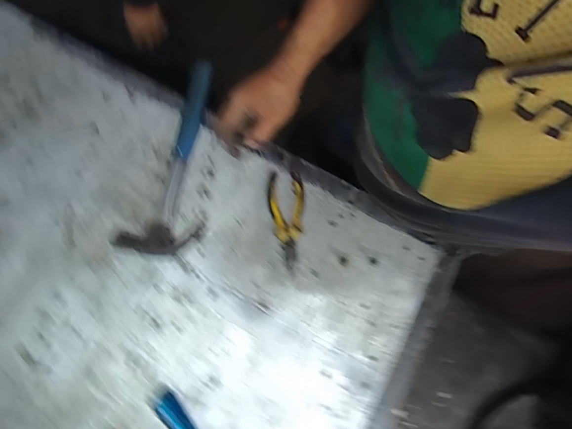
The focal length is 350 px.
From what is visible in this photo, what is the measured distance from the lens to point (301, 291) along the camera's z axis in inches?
21.05

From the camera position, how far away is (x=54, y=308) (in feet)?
1.708

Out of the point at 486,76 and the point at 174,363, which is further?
the point at 174,363

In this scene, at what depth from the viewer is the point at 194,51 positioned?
192.7cm

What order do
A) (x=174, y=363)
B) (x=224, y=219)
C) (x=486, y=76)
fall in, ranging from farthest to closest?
1. (x=224, y=219)
2. (x=174, y=363)
3. (x=486, y=76)

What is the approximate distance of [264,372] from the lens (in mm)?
510

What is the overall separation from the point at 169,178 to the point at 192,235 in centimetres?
9.9

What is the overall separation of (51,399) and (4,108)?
473mm

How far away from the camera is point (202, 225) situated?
0.560 metres

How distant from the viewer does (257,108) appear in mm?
477

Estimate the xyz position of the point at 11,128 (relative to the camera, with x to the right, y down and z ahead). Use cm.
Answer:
(-45.8, -14.3, 59.0)

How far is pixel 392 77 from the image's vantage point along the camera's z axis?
11.74 inches

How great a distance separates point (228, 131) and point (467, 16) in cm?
33.0

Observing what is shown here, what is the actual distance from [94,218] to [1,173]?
0.549ft

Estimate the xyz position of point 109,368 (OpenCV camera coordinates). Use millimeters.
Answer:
(-252, 220, 506)

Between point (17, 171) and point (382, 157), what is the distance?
0.566 m

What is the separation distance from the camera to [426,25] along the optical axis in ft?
0.842

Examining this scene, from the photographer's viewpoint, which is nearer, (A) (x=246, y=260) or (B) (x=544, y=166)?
(B) (x=544, y=166)

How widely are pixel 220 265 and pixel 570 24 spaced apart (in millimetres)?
474

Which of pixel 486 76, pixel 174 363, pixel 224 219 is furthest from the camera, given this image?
pixel 224 219

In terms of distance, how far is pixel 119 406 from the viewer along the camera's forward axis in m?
0.497

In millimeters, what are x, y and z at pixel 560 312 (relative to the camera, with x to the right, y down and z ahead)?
(447, 158, 575)

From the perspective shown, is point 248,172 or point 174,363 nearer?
point 174,363
